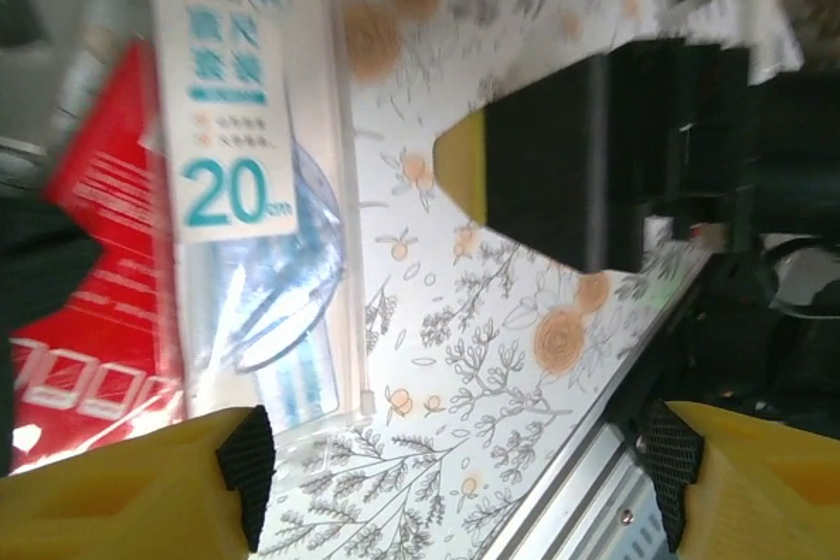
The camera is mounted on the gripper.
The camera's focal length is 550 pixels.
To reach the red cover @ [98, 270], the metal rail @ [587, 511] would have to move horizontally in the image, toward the left.
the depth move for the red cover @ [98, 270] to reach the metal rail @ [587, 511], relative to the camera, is farther
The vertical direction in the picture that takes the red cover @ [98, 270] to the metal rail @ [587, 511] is down.
